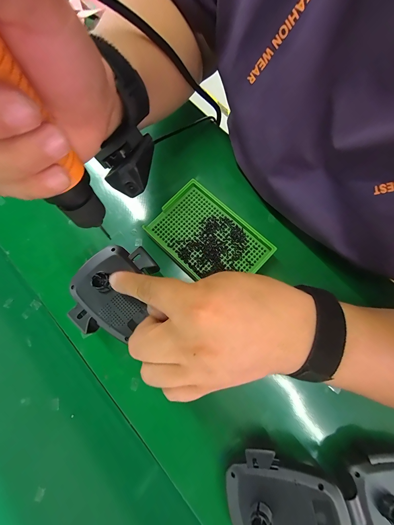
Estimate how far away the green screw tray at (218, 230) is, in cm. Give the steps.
Edges: (171, 197), (256, 273)
Actual span ≈ 14.0 cm
Apparent span = sqrt((256 - 171)^2 + (273 - 197)^2) = 114 px
Focal length ≈ 230 px
Depth = focal length * actual span / apparent span = 230 * 14.0 / 114 = 28.2 cm
